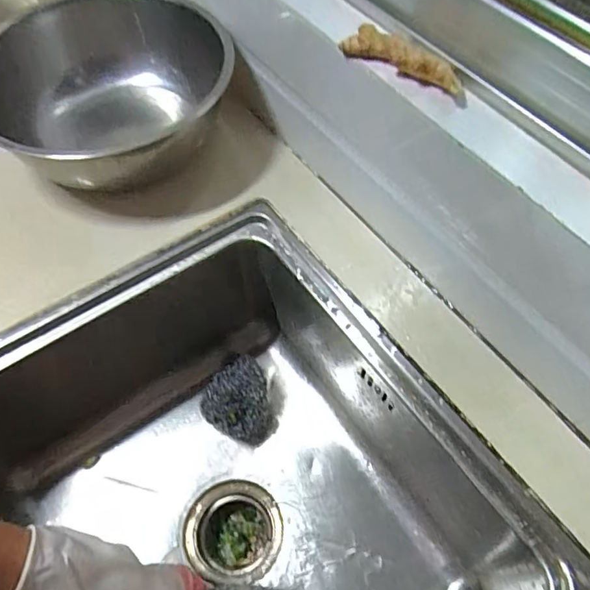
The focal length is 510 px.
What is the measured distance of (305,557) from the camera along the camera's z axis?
561mm

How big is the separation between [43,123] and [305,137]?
0.314 metres

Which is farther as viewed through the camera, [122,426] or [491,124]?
[122,426]

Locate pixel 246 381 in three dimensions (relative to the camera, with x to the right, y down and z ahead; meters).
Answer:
(-0.060, 0.107, 0.628)

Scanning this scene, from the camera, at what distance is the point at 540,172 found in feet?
1.167

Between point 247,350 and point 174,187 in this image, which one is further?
point 247,350

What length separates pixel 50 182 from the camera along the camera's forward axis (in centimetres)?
56.6

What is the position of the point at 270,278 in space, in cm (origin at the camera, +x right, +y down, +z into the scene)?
(-3.1, -2.1, 65.0)

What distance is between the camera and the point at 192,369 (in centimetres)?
65.3

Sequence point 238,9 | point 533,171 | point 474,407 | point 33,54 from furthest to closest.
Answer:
point 238,9 > point 33,54 > point 474,407 > point 533,171

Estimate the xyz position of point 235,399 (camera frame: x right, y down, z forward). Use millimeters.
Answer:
(-71, 127, 612)

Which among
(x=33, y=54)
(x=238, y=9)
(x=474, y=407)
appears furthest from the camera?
(x=238, y=9)

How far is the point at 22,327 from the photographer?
0.486 meters

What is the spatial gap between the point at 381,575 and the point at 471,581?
93 millimetres

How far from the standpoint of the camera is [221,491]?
0.599 m

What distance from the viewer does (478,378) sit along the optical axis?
1.539 ft

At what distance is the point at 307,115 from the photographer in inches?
22.65

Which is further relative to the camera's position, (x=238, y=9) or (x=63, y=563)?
(x=238, y=9)

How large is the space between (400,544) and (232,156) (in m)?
0.488

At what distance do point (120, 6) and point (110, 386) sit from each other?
1.526 ft

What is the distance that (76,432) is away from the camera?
1.950 ft

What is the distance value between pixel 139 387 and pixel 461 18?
52.5cm

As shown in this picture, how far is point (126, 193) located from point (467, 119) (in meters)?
0.382
